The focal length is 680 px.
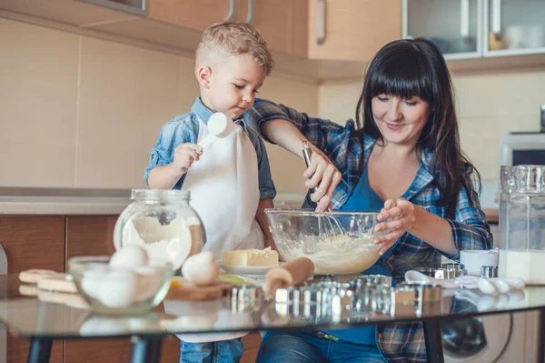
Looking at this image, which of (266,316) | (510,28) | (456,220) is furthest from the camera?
(510,28)

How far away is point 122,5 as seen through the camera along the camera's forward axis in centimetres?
222

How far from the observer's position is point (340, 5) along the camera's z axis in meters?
3.16

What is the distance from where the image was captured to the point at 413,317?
69 centimetres

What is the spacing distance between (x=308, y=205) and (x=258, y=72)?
425 millimetres

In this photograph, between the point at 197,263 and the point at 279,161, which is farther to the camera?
the point at 279,161

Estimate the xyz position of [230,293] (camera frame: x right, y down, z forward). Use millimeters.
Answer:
(-49, 131, 800)

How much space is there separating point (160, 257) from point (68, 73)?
1.76 m

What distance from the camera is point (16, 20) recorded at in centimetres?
229

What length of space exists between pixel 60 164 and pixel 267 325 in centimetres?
195

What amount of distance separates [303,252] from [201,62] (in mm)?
545

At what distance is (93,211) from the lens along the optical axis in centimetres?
190

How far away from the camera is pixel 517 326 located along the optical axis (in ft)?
7.72

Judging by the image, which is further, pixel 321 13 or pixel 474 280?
pixel 321 13

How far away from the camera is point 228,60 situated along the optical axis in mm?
1367

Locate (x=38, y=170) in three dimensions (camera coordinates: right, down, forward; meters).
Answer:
(-0.81, -0.04, 2.36)

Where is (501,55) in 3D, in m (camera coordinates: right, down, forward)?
(0.97, -0.53, 2.89)

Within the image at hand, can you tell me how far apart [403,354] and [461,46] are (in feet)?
6.87

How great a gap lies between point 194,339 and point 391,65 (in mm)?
803

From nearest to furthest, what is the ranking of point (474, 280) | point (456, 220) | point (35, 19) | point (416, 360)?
point (474, 280) → point (416, 360) → point (456, 220) → point (35, 19)

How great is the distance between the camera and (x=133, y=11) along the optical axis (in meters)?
2.27

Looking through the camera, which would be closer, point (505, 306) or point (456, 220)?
point (505, 306)

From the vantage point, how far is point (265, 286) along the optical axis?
0.78m
